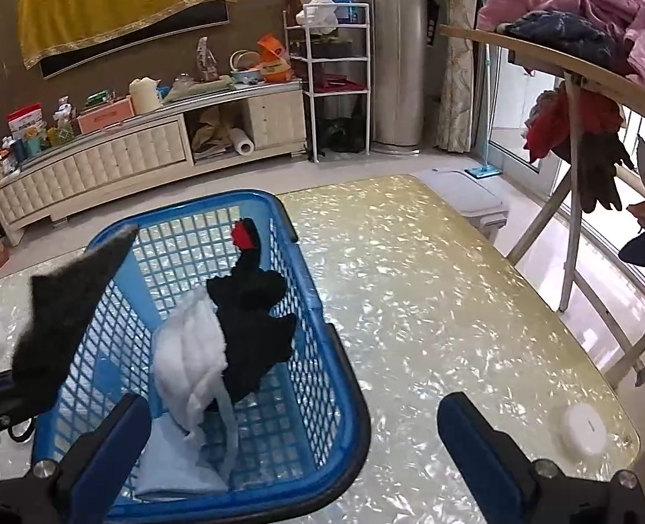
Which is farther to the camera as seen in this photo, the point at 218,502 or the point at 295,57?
the point at 295,57

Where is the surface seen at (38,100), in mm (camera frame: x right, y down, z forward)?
(-1483, -936, 1213)

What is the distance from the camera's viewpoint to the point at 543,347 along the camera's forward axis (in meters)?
0.315

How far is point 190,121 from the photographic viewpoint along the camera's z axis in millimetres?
1551

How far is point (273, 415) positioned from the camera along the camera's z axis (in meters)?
0.271

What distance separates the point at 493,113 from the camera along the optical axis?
1658 millimetres

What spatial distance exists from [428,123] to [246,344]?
1961 mm

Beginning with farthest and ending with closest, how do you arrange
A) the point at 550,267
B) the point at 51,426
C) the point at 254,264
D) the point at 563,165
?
the point at 563,165 > the point at 550,267 > the point at 254,264 > the point at 51,426

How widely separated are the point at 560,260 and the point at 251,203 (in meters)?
1.381

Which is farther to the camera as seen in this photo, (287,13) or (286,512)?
(287,13)

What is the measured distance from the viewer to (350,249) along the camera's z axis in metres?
0.449

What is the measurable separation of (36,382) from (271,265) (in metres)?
0.218

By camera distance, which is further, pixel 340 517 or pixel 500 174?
pixel 500 174

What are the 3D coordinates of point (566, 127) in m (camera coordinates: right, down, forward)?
(0.475, -0.271, 0.501)

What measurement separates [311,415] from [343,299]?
0.169m

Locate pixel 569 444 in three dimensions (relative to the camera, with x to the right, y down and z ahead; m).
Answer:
(0.234, 0.157, 0.220)

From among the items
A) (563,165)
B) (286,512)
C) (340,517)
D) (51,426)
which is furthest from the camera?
(563,165)

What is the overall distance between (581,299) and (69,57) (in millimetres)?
2492

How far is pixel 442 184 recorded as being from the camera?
79.9cm

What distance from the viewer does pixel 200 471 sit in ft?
0.699

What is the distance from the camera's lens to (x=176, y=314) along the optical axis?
30.4 cm

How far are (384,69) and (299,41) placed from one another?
0.449m

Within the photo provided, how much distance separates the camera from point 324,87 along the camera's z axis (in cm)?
154.1
